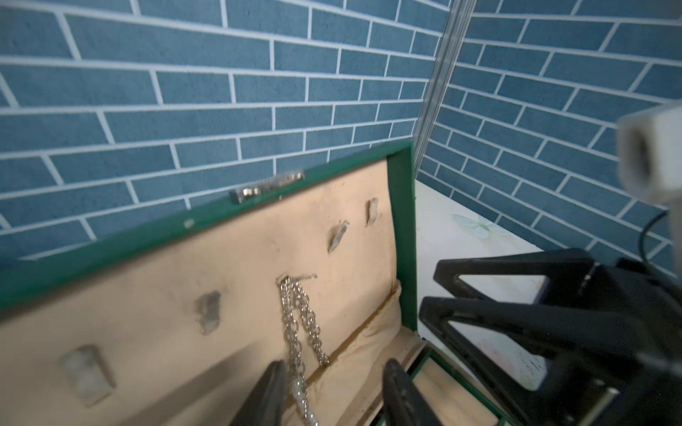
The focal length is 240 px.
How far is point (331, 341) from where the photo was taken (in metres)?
0.15

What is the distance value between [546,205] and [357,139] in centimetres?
40.4

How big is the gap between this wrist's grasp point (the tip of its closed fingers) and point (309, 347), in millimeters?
45

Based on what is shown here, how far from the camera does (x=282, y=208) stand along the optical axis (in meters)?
0.11

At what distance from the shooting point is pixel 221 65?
30.8cm

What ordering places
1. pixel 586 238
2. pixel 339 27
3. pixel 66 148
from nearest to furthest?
pixel 66 148, pixel 339 27, pixel 586 238

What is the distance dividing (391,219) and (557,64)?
1.641 ft

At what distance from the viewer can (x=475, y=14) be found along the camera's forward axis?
19.09 inches

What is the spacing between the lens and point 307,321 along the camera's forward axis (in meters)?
0.13

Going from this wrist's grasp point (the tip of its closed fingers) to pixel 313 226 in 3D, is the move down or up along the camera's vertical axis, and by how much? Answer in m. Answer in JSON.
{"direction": "up", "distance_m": 0.051}

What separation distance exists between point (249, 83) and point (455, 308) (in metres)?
0.36

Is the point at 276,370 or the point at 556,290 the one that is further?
the point at 556,290

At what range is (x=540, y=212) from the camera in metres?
0.49

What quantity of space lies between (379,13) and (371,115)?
0.16 m

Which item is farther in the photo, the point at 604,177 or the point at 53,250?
the point at 604,177

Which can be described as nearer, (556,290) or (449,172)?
(556,290)

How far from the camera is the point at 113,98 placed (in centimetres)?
26.4

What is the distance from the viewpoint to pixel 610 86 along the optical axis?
0.38 m

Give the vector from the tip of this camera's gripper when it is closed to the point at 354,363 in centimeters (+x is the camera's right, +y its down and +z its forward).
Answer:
(1.5, 3.7, 7.1)

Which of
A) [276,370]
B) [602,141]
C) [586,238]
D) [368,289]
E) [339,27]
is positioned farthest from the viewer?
[586,238]

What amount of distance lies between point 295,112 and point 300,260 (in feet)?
1.14

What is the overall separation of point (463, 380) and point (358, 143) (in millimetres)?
449

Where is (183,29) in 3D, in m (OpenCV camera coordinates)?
(-0.169, -0.211, 0.270)

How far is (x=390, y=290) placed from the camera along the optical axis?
0.19 metres

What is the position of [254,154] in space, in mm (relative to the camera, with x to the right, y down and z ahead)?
(-133, -115, 400)

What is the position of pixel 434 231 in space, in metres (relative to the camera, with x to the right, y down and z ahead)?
(0.199, 0.006, 0.467)

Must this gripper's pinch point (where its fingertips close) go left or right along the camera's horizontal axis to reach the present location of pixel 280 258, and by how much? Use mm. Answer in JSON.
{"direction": "left", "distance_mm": 26}
